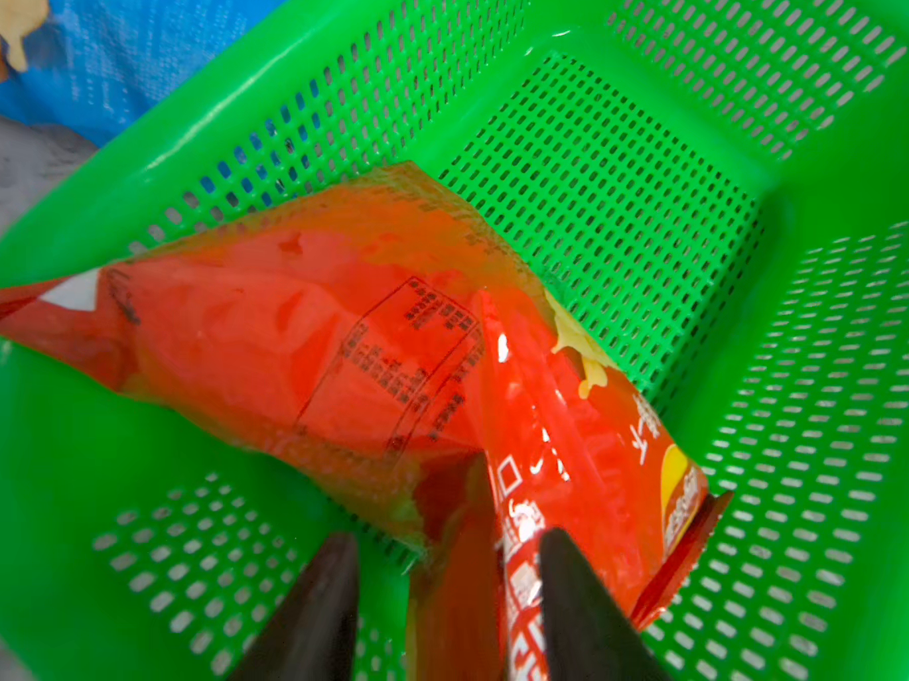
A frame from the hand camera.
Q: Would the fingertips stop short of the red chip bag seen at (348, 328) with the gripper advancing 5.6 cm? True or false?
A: false
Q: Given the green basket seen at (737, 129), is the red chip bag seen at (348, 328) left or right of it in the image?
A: left
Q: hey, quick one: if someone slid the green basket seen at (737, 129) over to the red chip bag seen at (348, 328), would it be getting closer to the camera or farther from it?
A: closer
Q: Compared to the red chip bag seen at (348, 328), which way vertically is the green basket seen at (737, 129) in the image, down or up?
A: up
